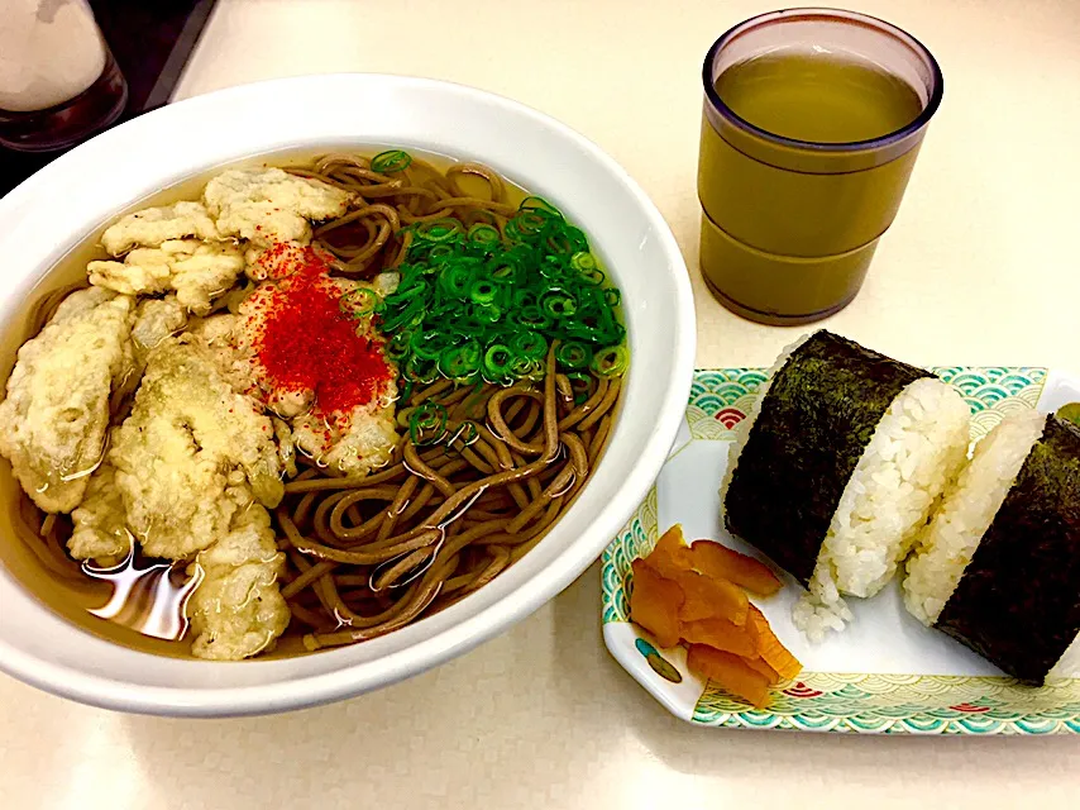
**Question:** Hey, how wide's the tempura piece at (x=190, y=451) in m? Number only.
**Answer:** 0.043

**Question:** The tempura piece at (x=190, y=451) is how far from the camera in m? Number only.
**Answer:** 0.304

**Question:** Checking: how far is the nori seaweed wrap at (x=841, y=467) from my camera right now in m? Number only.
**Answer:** 0.311

